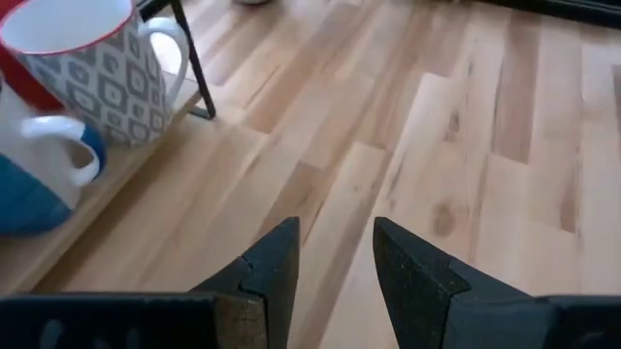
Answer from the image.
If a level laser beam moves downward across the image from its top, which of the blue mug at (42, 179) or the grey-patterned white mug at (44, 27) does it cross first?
the grey-patterned white mug
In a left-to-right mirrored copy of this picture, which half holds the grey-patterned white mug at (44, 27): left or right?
right
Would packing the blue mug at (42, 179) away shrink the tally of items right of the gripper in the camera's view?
no
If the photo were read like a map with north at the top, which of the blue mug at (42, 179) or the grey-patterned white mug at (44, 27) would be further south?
the blue mug
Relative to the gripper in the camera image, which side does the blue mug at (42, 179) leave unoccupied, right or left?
right
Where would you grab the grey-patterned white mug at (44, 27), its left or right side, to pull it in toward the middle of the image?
right
